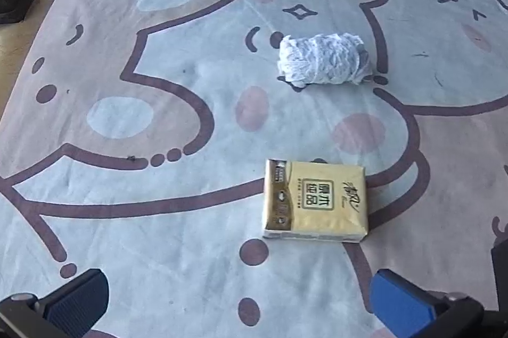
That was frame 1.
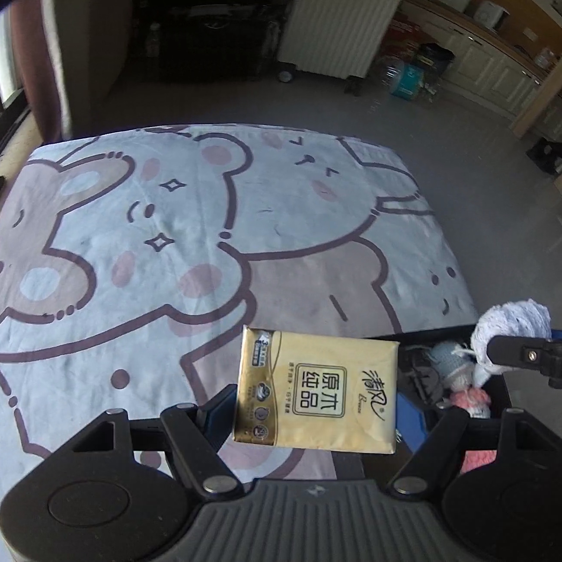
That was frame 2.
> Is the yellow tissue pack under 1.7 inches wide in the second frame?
Nope.
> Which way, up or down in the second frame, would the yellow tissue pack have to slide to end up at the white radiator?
up
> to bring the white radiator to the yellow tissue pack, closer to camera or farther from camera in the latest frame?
closer
